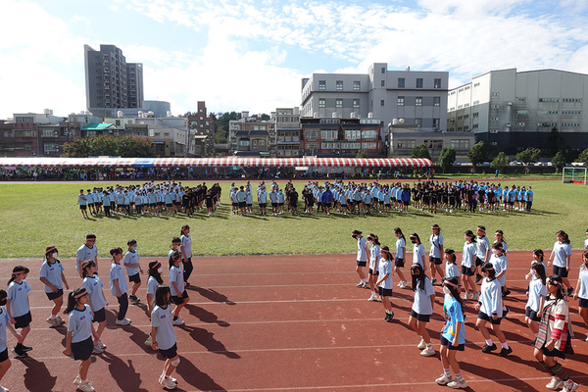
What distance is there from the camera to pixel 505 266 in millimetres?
7684

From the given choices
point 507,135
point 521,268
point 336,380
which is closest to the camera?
point 336,380

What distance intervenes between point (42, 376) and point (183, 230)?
4.33 meters

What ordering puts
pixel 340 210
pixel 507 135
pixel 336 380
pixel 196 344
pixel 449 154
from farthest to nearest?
1. pixel 507 135
2. pixel 449 154
3. pixel 340 210
4. pixel 196 344
5. pixel 336 380

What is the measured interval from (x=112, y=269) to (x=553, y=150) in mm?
89362

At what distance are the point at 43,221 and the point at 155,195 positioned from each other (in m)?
5.74

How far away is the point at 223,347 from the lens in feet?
22.3

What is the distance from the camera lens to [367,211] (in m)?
22.4

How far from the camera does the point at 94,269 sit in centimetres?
666

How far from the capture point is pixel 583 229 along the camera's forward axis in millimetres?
17266

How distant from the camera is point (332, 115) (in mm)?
74188

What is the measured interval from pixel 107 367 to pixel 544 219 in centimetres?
2206

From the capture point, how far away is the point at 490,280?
6.16m

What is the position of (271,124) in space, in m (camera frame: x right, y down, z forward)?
(-4.75, -15.31, 76.25)

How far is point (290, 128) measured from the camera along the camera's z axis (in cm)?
6762

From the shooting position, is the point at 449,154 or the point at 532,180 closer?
the point at 532,180

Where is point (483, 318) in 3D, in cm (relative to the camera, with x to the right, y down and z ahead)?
(334, 216, 623)

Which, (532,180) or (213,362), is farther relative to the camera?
(532,180)

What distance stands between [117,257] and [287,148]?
62.1 metres

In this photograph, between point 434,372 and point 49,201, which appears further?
point 49,201

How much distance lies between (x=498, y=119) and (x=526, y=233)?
2748 inches

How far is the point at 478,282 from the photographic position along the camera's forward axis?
1021 cm

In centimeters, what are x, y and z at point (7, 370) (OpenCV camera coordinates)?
(-476, 290, 588)
